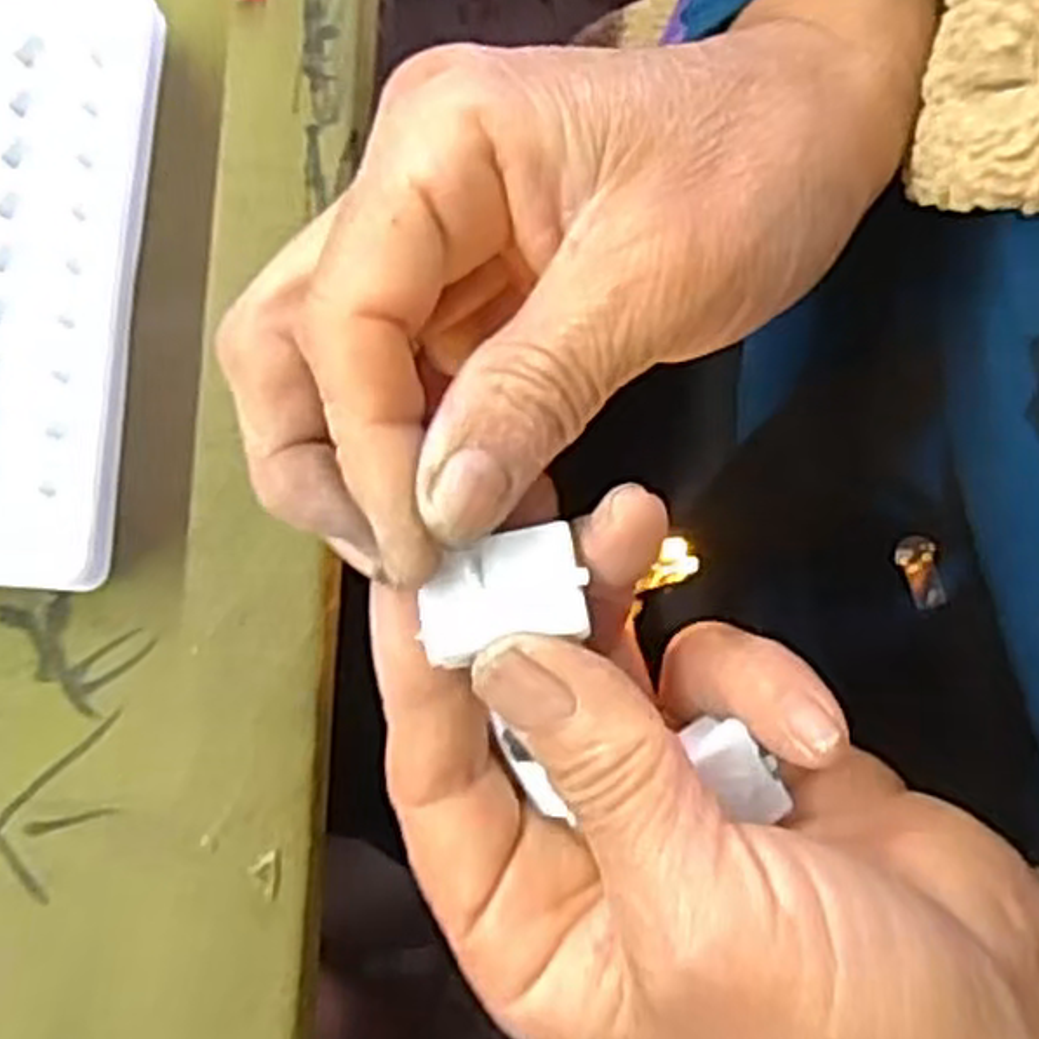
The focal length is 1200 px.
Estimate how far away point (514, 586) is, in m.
0.19
